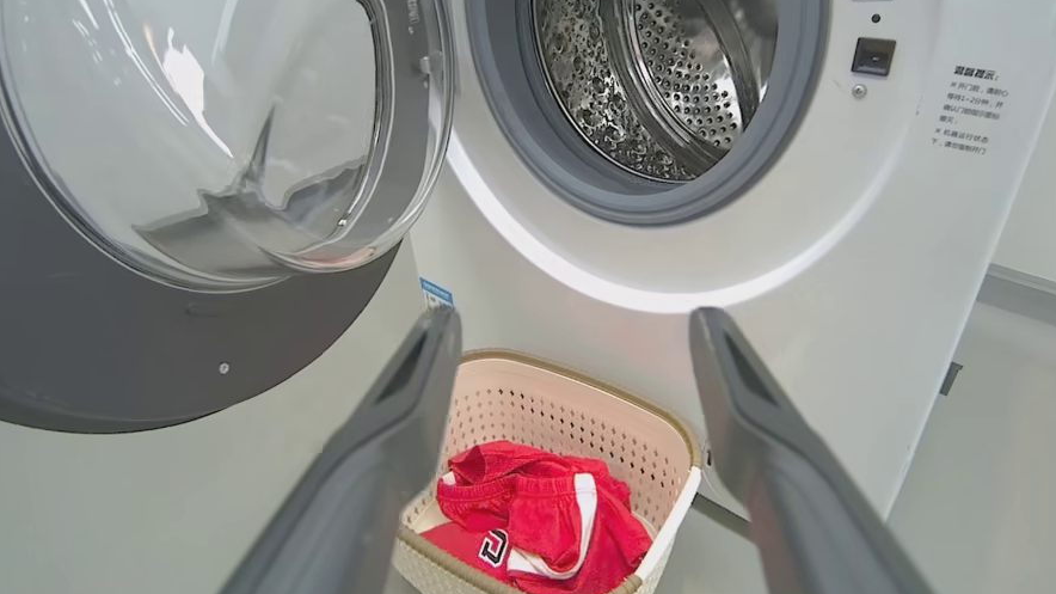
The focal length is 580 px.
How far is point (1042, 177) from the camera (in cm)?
76.6
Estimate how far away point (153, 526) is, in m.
0.597
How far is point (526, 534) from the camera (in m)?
0.470
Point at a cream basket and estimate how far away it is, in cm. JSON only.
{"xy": [522, 400], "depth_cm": 59.1}
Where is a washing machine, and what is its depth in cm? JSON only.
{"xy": [140, 191], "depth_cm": 28.8}
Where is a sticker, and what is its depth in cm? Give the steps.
Pixel: (974, 102)
Endpoints: (959, 152), (985, 69)
Size in the image = √((985 − 959)² + (152 − 69)²) = 87 px
True size ≈ 4.3 cm
Depth = focal length × true size ÷ size in the image = 580 × 4.3 ÷ 87 = 28.7 cm
